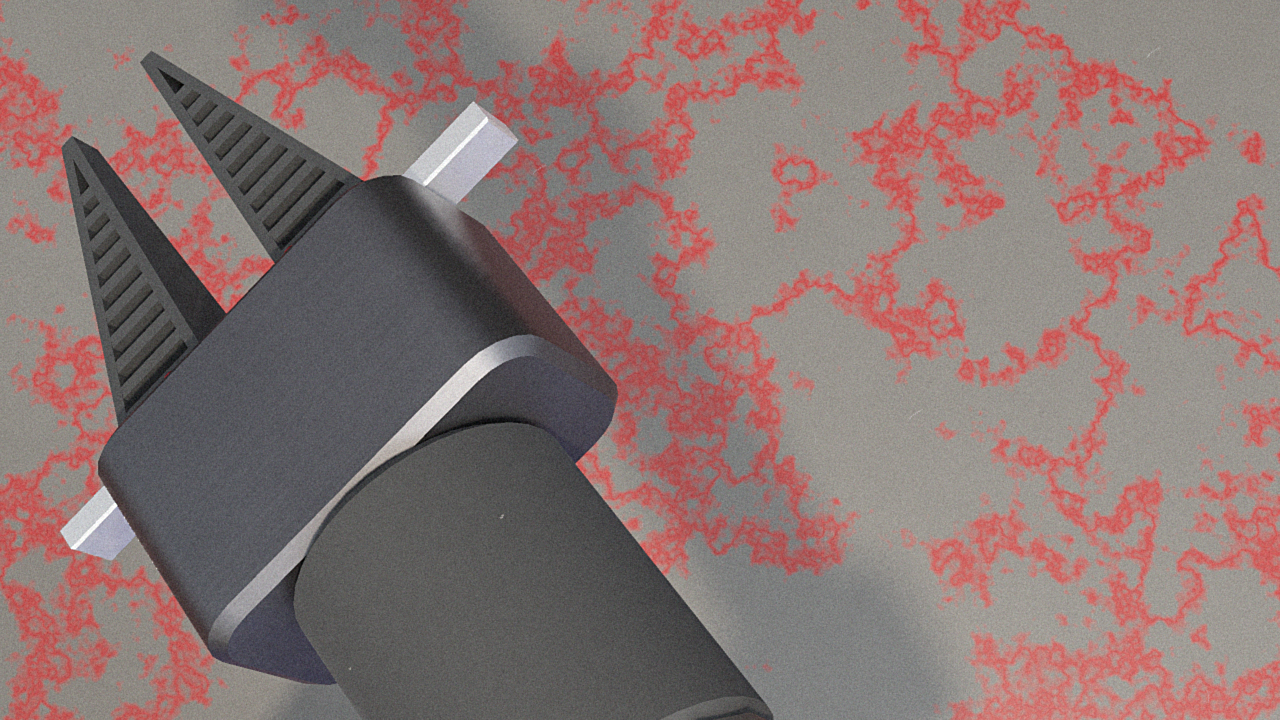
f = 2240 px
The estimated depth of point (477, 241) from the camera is forty-three centimetres.
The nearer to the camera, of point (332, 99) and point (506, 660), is point (506, 660).
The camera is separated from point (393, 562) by thirty-eight centimetres.
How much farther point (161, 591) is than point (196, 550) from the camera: one hundred nineteen centimetres.
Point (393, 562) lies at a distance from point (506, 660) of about three centimetres.
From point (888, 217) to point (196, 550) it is one hundred twenty-eight centimetres.
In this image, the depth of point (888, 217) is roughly one hundred sixty-six centimetres.
